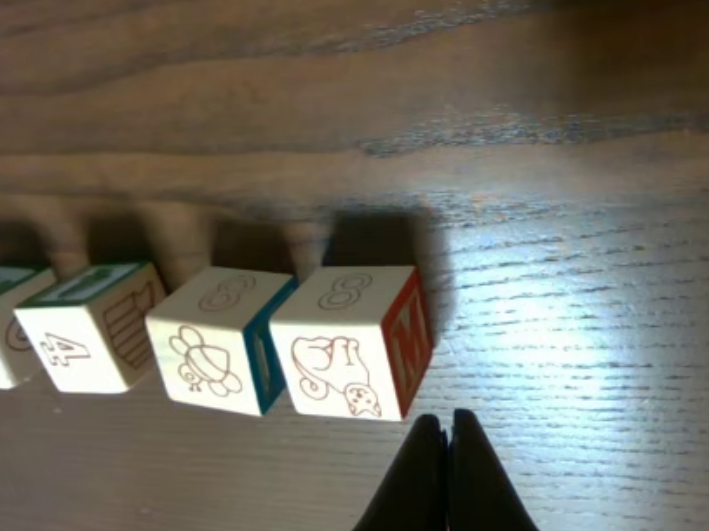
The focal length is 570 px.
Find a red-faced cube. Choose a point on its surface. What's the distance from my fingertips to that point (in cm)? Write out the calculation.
Where the fingertips would meet: pixel (434, 459), depth ≈ 9.5 cm
Red-faced cube: pixel (349, 326), depth ≈ 13.2 cm
Forward = object depth - fingertip depth = 13.2 - 9.5 = 3.7 cm
Right of the fingertips ≈ -2.0 cm
Down from the fingertips ≈ -1.7 cm
Total distance = √(forward² + right² + down²) = √(3.7² + (-2.0)² + (-1.7)²) = 4.5 cm
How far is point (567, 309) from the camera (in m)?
0.149
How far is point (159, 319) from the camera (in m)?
0.149
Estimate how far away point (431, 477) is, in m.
0.072
